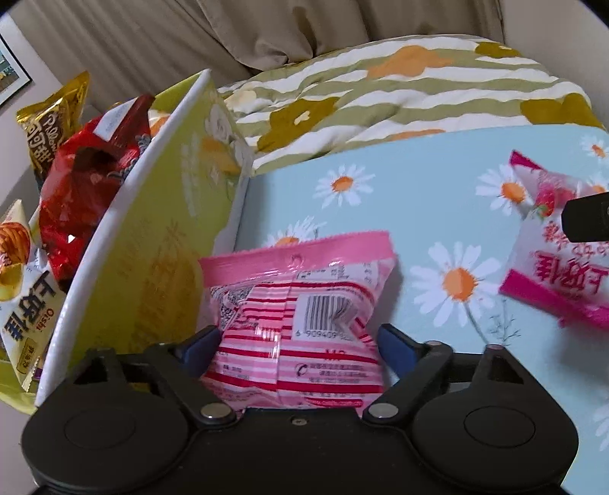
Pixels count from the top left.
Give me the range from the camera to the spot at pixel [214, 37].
93.1 centimeters
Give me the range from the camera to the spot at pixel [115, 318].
10.7 centimeters
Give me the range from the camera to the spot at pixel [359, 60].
75.2 centimeters
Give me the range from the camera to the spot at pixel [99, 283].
10.0 centimeters
